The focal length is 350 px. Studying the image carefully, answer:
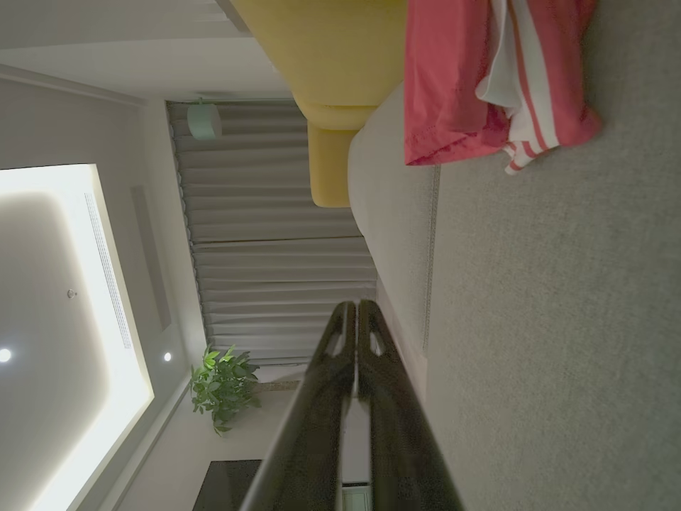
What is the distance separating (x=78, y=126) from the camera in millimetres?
2569

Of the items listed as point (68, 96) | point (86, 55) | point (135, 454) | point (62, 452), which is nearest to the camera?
point (86, 55)

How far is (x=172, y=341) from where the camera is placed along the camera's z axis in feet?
12.626

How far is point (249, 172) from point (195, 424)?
2.589 meters

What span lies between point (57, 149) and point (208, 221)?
154.4 cm

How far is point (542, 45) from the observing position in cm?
14.9

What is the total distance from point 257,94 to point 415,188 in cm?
302.0

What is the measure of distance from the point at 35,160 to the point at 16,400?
1413 millimetres

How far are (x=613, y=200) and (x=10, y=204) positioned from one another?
266.2 cm

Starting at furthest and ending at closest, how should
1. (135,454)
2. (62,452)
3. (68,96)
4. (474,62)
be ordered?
(135,454) > (68,96) > (62,452) > (474,62)

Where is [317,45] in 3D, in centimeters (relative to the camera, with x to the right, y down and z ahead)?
(-4.0, -37.0, 64.3)

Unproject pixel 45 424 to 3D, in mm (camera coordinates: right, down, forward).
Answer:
(-1759, 1005, 2001)

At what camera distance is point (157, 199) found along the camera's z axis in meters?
3.610

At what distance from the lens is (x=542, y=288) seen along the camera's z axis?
0.591 feet

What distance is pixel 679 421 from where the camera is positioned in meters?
0.107

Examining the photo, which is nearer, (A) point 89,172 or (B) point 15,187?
(B) point 15,187

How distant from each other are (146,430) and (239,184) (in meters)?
2.571

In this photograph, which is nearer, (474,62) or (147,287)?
(474,62)

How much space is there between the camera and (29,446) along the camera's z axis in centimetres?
185.2

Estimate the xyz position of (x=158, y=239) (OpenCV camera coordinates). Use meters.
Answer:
(-1.872, -0.160, 3.670)

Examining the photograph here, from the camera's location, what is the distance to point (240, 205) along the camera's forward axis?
3759 millimetres

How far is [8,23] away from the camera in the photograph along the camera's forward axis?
61.02 inches

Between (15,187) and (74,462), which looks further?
(74,462)
